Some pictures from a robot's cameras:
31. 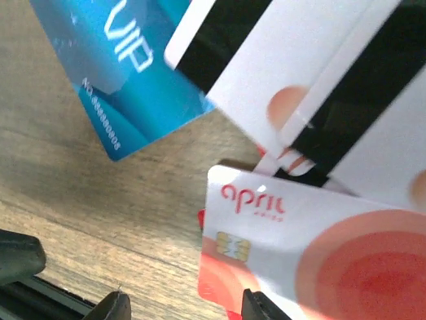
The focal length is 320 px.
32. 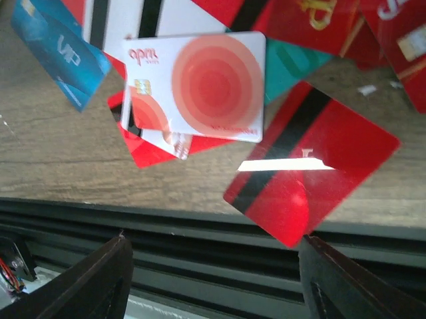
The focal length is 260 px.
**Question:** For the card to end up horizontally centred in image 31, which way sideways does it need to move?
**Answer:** right

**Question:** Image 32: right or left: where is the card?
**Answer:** right

